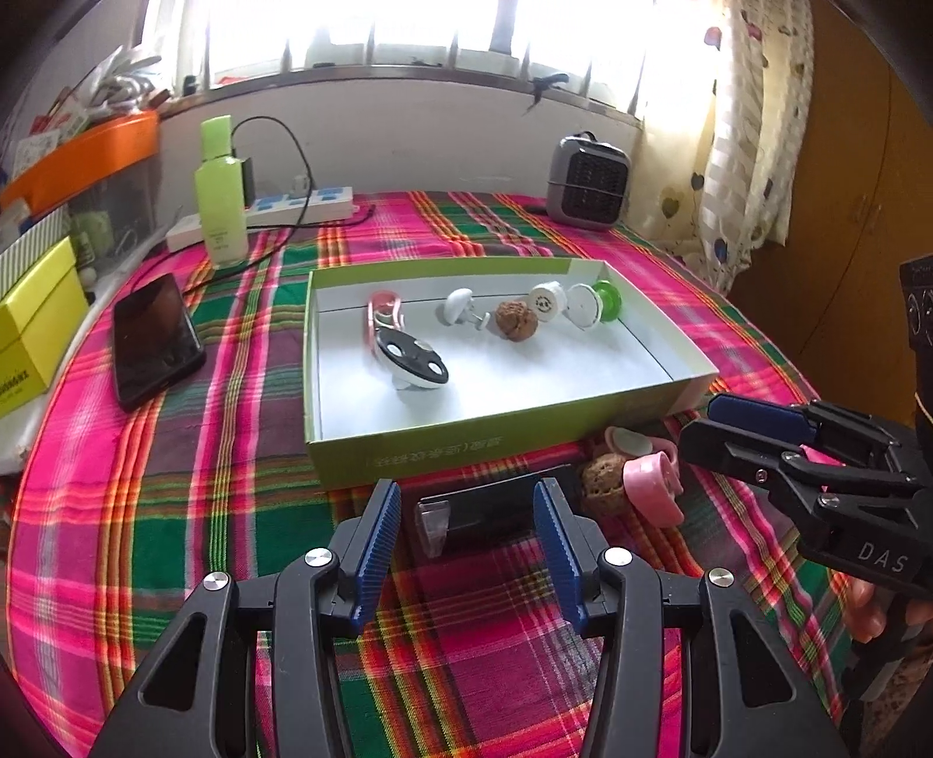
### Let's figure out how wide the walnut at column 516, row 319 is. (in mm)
~29 mm

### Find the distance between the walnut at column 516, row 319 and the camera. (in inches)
~8.9 in

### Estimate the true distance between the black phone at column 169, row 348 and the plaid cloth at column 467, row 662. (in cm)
~25.8 cm

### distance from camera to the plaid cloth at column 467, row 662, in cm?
~10.8 cm

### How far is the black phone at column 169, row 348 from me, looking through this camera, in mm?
~186 mm

